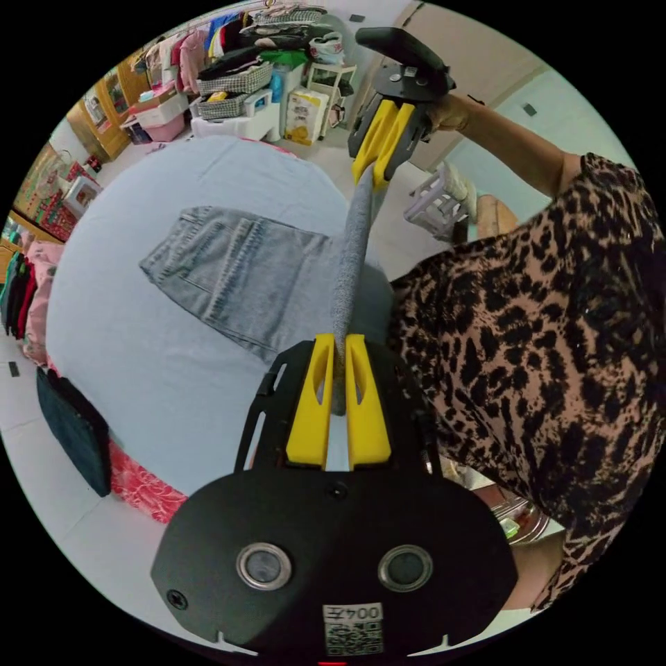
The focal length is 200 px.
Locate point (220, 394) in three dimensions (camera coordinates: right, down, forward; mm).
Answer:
(-238, 113, 357)

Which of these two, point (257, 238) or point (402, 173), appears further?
point (402, 173)

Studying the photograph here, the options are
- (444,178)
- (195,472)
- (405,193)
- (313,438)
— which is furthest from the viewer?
(405,193)

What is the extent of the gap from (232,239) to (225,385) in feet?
0.996

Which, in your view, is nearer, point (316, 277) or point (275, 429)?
point (275, 429)

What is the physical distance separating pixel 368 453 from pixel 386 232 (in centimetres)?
148.1

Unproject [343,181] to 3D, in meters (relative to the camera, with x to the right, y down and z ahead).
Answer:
(0.051, -1.183, 1.191)

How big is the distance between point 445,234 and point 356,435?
1751 mm

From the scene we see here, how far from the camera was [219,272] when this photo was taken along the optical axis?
13.63 inches

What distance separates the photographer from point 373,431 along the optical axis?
2.73 inches

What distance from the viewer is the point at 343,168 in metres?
1.197

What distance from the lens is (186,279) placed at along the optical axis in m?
0.321

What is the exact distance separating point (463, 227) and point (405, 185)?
63.1 centimetres

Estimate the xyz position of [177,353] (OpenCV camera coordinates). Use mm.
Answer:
(-337, 29, 336)

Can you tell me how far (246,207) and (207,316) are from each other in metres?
0.270

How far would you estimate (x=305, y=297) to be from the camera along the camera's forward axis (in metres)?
0.391

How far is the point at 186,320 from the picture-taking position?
34.3 cm

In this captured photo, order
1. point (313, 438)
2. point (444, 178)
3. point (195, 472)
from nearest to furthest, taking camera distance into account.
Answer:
point (313, 438), point (195, 472), point (444, 178)

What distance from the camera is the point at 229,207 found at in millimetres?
363

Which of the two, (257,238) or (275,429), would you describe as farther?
(257,238)

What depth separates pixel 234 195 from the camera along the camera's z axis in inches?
14.35

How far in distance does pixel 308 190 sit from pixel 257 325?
14.11 inches

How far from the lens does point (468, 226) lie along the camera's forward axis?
3.684ft
